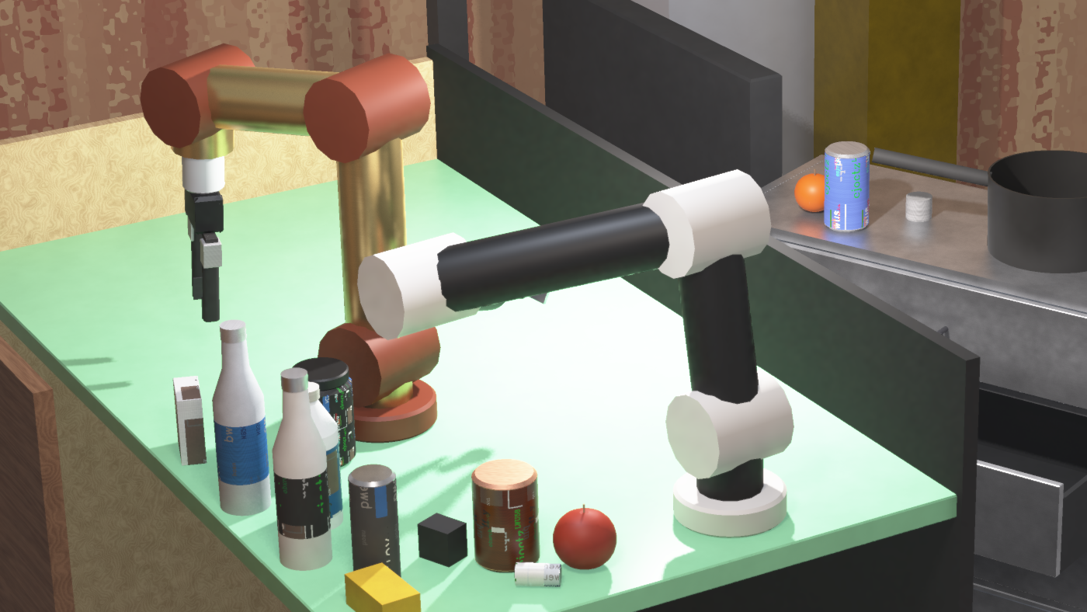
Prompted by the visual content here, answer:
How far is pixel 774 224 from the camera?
4.534m

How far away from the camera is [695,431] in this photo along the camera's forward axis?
11.304 feet

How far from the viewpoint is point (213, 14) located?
644.6 centimetres

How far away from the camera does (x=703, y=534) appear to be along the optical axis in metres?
3.478

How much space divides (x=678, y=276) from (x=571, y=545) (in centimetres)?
32.4

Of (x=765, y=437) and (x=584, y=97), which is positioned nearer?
(x=765, y=437)

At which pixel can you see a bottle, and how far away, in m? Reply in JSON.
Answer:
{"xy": [300, 480], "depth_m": 3.381}

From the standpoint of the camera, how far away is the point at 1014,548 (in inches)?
164.70

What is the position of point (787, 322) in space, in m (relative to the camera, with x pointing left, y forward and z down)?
(-0.307, 3.815, 0.021)

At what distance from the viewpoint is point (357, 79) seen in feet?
11.716

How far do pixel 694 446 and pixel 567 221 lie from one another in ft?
0.965

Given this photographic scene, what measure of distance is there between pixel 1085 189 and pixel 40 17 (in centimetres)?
271.2

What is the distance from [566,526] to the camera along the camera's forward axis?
338.2cm

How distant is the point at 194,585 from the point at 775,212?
1.065 metres

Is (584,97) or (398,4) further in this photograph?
(398,4)

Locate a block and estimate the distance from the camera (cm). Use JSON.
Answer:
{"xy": [442, 540], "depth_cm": 341.4}

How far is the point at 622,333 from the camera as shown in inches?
158.08

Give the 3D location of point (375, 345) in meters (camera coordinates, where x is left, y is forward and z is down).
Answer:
(0.204, 3.681, 0.048)

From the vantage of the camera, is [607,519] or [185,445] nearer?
[607,519]
